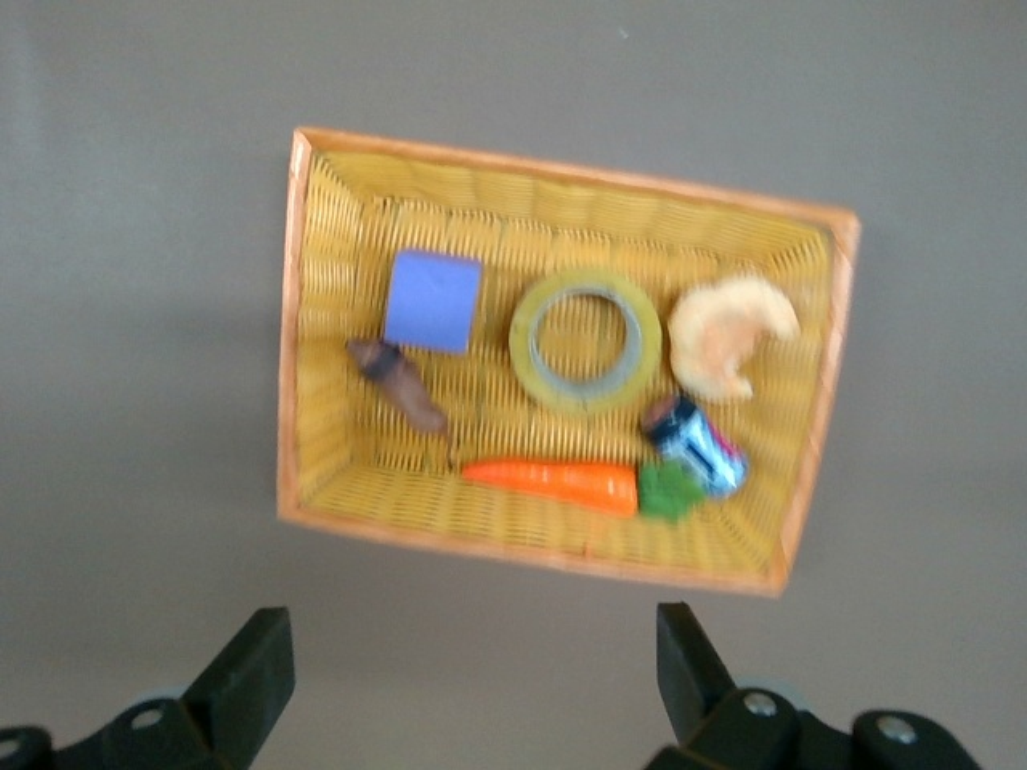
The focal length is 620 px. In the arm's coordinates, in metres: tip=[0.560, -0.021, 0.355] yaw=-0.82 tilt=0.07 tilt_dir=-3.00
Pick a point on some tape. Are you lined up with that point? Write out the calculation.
Tape: pixel (586, 397)
Spot straight below the gripper: (517, 386)
Offset right in the image ≈ 0.054 m
Offset up in the image ≈ -0.007 m
Image right, in the arm's axes = (cos(yaw), sin(yaw)) = (cos(-0.82), sin(-0.82)) = (0.682, -0.731)
Image up, in the arm's axes = (-sin(yaw), cos(yaw)) = (0.731, 0.682)
Move = offset right × image right + offset up × image up = 0.054 × (0.682, -0.731) + (-0.007) × (0.731, 0.682) = (0.032, -0.044) m
Goal = tip + move = (0.560, -0.021) + (0.032, -0.044) = (0.592, -0.065) m
Length of the move = √(0.032² + (-0.044)²) = 0.054 m
Lined up (within 0.02 m)? 0.054 ≥ 0.02, so no
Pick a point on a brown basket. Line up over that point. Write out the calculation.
Brown basket: pixel (358, 474)
Spot straight below the gripper: (517, 386)
Offset right in the image ≈ -0.127 m
Offset up in the image ≈ -0.066 m
Image right, in the arm's axes = (cos(yaw), sin(yaw)) = (cos(-0.82), sin(-0.82)) = (0.682, -0.731)
Image up, in the arm's axes = (-sin(yaw), cos(yaw)) = (0.731, 0.682)
Move = offset right × image right + offset up × image up = -0.127 × (0.682, -0.731) + (-0.066) × (0.731, 0.682) = (-0.135, 0.048) m
Goal = tip + move = (0.560, -0.021) + (-0.135, 0.048) = (0.425, 0.027) m
Length of the move = √((-0.135)² + 0.048²) = 0.143 m
Lined up to begin with (within 0.02 m)? 0.143 ≥ 0.02, so no
